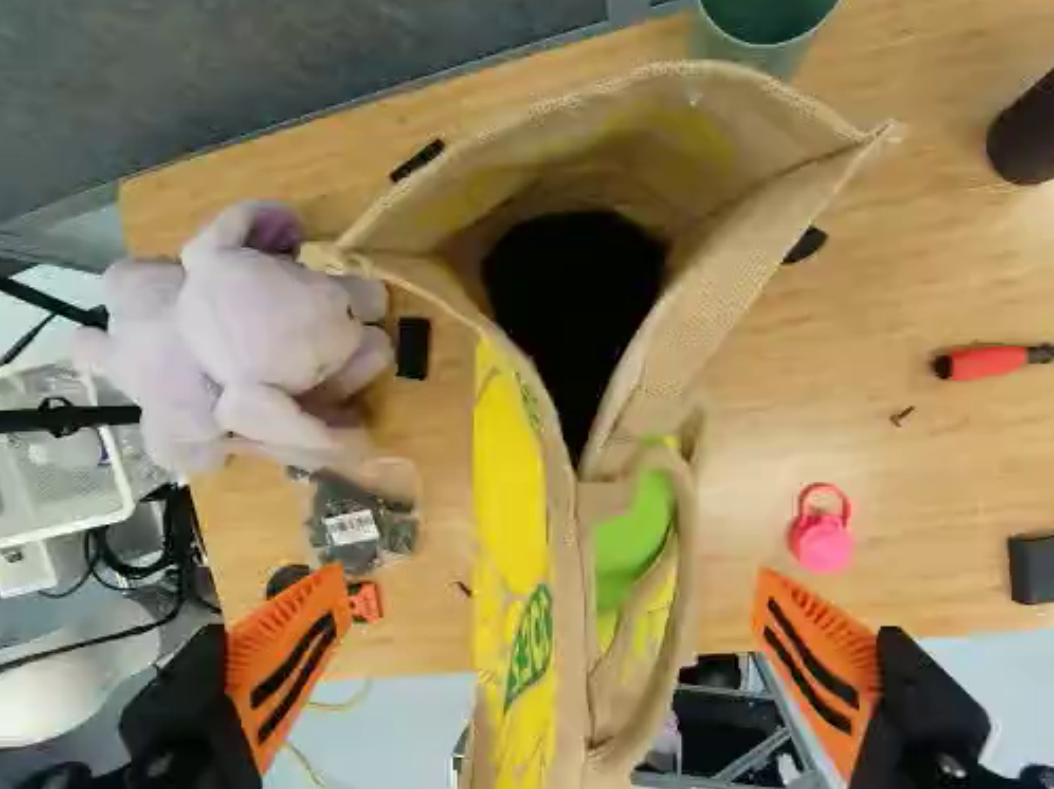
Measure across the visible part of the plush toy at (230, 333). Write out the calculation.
Physical size: about 22.0 cm
Edge pixels: (222, 211), (239, 450)
Size in the image = sqrt((239 - 222)^2 + (450 - 211)^2) = 240 px
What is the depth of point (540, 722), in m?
0.320
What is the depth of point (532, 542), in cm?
39.2
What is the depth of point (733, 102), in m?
0.186
